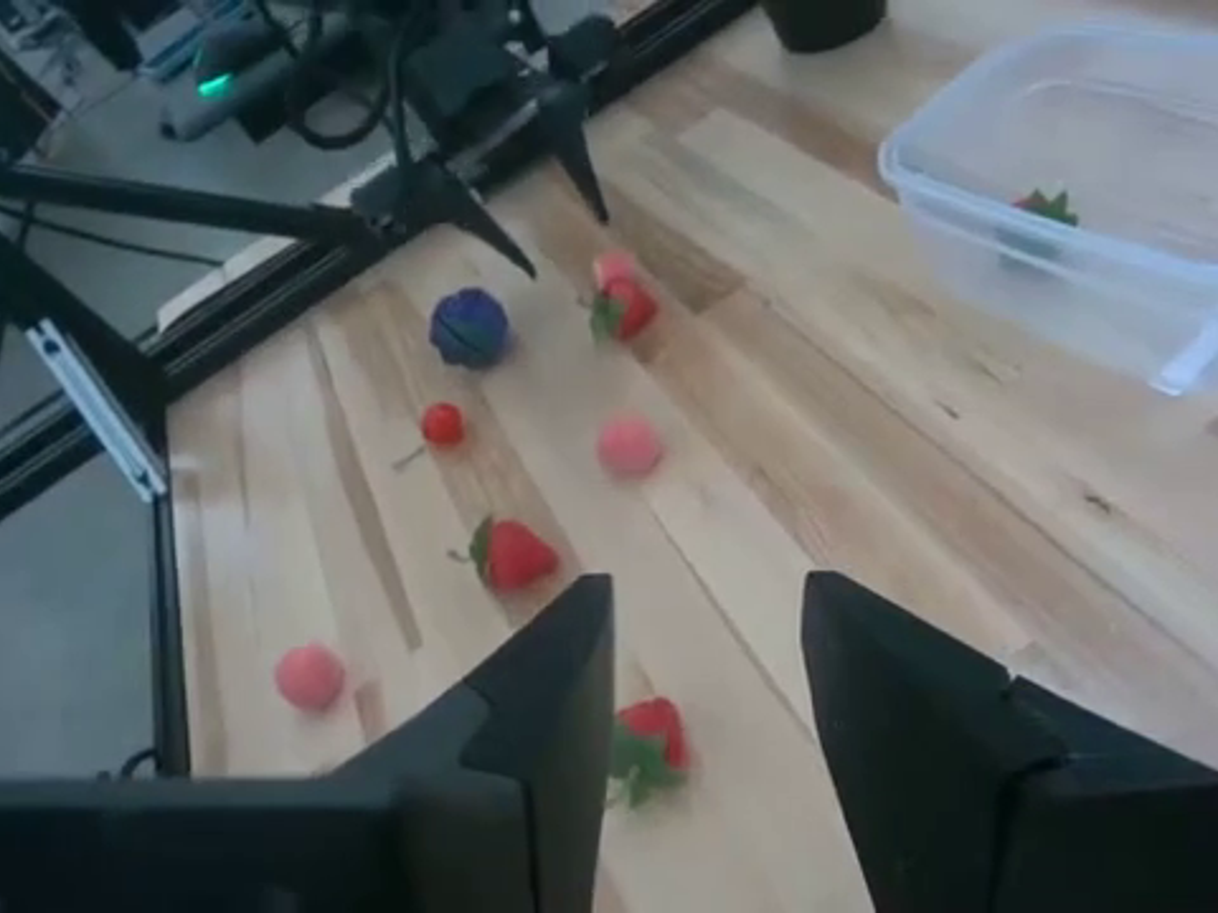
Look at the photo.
- please estimate depth for the red strawberry at pixel <513, 559>
In inches, please. Digits only.
= 15.8
- More than 0.9 in wide: is that true of the red strawberry at pixel <513, 559>?
= yes
